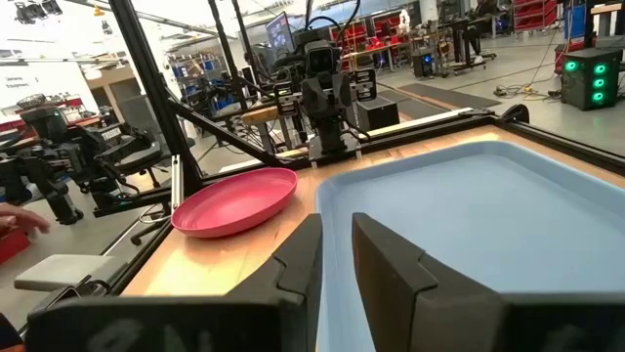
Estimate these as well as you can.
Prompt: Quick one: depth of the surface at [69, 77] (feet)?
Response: ~14.3 ft

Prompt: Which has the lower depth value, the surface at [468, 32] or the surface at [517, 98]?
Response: the surface at [517, 98]

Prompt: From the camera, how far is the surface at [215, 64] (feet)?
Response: ~15.8 ft

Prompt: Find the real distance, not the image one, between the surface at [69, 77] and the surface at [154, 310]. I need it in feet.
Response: ~18.5 ft

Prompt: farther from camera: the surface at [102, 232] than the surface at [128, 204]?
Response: yep

